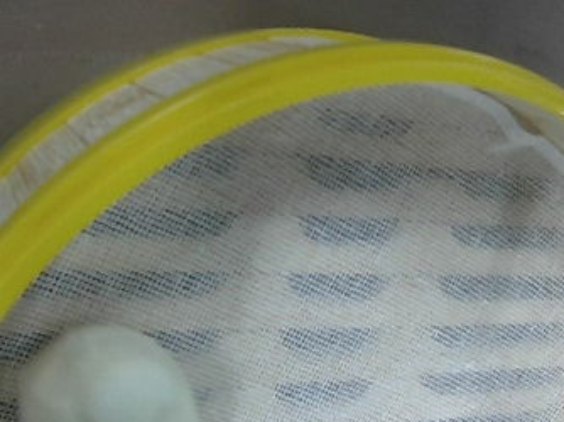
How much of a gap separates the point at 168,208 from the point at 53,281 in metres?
0.032

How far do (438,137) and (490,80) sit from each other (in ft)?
0.132

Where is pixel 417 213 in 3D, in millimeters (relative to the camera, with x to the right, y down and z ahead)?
(37, 1, 214)

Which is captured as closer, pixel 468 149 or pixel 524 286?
pixel 468 149

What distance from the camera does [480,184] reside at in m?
0.218

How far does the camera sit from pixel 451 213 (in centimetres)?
21.7

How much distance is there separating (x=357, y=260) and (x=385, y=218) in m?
0.014

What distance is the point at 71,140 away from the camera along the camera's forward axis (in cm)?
17.1

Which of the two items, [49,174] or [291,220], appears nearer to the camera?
[49,174]

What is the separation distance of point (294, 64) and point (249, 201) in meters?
0.058

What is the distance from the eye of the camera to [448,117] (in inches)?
8.09

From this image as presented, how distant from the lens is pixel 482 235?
0.733 feet

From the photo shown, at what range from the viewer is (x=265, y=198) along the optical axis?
205 mm

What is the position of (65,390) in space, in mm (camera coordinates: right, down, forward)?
(-51, 43, 187)

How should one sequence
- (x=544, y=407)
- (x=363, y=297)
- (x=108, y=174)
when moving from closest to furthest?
(x=108, y=174)
(x=363, y=297)
(x=544, y=407)

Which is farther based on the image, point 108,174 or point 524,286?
point 524,286

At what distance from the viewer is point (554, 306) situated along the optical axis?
0.238 metres

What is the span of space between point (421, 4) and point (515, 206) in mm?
66

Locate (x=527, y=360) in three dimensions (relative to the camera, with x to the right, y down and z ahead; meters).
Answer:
(0.076, 0.046, 0.242)

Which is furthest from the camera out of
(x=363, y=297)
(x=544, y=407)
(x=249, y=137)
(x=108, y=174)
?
(x=544, y=407)

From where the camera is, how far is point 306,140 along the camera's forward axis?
199 millimetres

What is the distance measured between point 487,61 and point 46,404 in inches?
5.03

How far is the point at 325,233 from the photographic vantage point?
0.700ft
